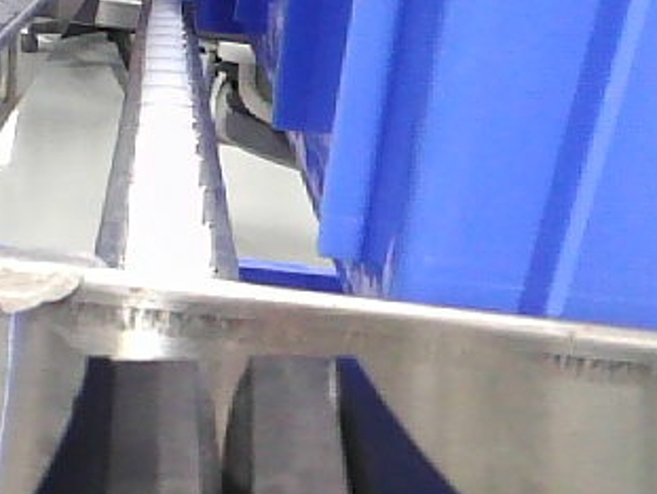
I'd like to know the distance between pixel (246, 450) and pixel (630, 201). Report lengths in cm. approx. 14.3 cm
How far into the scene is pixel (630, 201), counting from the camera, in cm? approx. 21.8 cm
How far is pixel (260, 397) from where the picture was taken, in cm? approx. 10.0 cm
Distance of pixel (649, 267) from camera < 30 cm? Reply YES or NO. YES
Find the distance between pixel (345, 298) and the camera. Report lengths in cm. approx. 18.1 cm
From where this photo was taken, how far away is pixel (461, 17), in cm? approx. 20.1 cm
